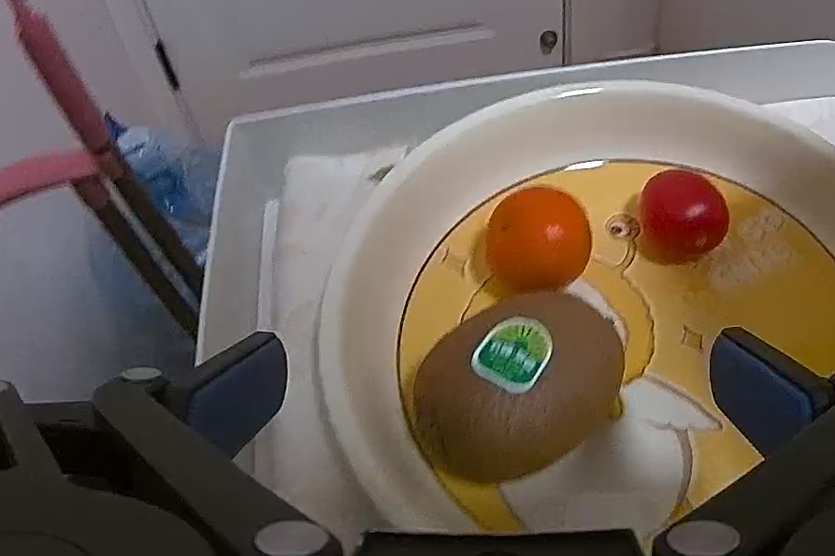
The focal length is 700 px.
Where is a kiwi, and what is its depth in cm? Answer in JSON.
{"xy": [525, 378], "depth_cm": 17.5}
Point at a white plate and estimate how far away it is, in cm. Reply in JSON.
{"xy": [510, 142], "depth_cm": 26.3}
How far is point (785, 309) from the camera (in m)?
0.228
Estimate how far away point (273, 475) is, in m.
0.192
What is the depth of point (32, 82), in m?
0.813
